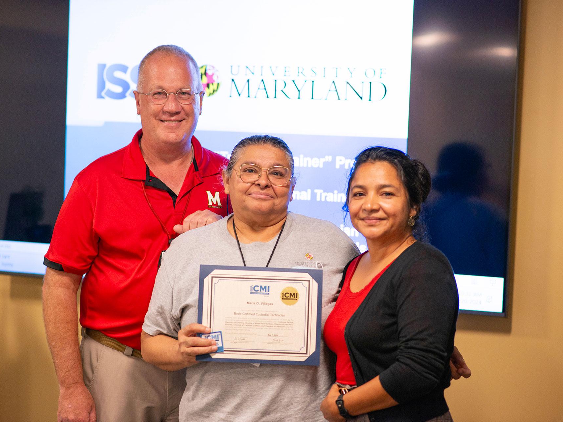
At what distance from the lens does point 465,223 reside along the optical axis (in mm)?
2577

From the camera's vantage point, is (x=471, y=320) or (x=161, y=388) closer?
(x=161, y=388)

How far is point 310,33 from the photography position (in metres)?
2.71

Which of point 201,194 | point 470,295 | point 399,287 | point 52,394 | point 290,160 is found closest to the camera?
point 399,287

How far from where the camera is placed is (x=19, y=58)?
2966 mm

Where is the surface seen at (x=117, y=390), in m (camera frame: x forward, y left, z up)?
(1.99, 0.65, -0.71)

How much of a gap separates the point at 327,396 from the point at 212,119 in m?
1.79

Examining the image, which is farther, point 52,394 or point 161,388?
point 52,394

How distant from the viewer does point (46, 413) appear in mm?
3174

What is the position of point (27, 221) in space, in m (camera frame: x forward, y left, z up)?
(3.00, 1.52, -0.07)

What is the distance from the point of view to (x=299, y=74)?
2731 millimetres

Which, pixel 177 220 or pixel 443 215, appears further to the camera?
pixel 443 215

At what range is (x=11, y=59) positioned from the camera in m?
2.97

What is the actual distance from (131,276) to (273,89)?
1.36 meters

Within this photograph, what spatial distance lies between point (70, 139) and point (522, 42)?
2.54 m

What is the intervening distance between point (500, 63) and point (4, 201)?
2.89 metres

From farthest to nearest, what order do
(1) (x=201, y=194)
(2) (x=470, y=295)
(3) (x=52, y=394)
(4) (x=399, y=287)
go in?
(3) (x=52, y=394) → (2) (x=470, y=295) → (1) (x=201, y=194) → (4) (x=399, y=287)

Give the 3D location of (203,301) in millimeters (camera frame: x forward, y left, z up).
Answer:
(1483, 230, -269)

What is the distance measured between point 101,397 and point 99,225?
0.71 m

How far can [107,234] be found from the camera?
74.2 inches

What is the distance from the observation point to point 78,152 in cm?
294

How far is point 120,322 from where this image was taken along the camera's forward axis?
195 cm

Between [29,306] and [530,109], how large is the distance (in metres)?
3.13
